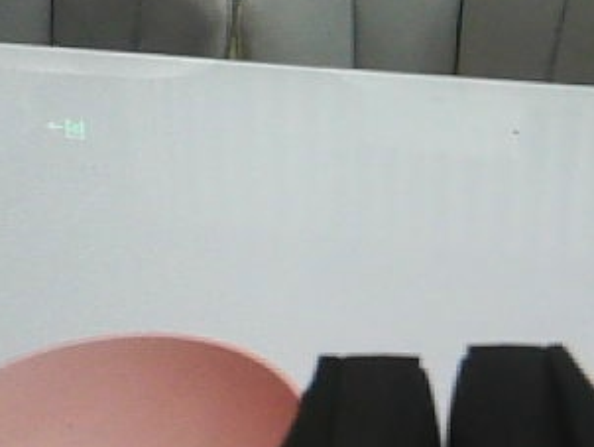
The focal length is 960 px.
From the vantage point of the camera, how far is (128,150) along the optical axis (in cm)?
70.7

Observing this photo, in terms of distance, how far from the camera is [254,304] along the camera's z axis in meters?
0.52

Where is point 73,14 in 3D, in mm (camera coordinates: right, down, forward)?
(-268, -254, 1210)

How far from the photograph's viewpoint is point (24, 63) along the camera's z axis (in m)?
0.88

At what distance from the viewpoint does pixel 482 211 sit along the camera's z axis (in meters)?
0.61

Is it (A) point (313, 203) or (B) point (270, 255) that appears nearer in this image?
(B) point (270, 255)

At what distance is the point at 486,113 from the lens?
774 millimetres

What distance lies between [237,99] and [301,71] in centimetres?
9.0

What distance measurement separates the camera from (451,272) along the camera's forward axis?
54.5 centimetres

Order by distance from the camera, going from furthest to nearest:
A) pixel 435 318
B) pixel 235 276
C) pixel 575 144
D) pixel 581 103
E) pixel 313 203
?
1. pixel 581 103
2. pixel 575 144
3. pixel 313 203
4. pixel 235 276
5. pixel 435 318

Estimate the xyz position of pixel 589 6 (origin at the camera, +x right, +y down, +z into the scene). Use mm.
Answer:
(320, -238, 1020)

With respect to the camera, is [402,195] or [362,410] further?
[402,195]

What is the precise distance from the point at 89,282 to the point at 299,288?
0.368ft

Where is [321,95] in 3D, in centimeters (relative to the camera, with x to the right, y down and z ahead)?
(2.0, -10.8, 81.4)

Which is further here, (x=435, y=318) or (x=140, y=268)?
(x=140, y=268)

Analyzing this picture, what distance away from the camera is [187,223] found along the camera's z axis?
0.60 metres

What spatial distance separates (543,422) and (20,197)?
1.880 ft

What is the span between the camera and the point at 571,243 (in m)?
0.57

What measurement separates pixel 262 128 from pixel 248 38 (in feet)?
1.15

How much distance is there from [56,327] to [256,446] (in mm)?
163

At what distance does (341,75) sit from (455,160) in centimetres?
20.4

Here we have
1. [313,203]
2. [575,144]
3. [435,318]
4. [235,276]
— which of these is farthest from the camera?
[575,144]

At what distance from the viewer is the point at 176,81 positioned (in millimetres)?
845
